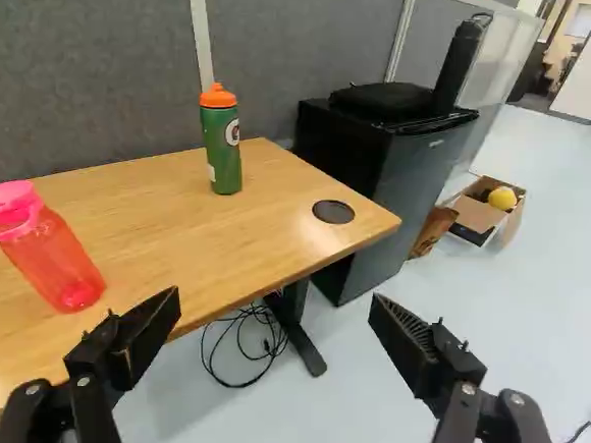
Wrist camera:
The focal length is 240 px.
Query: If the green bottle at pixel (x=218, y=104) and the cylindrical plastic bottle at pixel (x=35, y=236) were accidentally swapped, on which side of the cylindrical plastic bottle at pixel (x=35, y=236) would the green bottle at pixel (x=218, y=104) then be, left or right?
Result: Left.
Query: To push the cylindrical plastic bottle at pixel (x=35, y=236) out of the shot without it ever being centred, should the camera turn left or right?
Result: Right.
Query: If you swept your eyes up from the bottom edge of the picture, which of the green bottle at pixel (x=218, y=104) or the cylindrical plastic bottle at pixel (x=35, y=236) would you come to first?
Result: The cylindrical plastic bottle.
